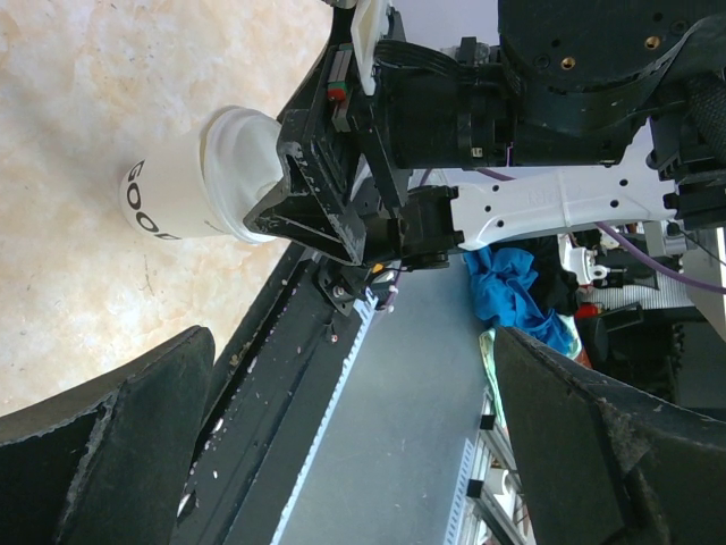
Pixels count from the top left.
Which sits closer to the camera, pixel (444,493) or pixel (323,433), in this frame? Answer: pixel (323,433)
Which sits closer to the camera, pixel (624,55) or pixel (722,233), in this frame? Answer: pixel (624,55)
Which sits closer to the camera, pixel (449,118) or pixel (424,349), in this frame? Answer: pixel (449,118)
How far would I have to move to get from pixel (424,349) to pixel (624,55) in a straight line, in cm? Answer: 62.8
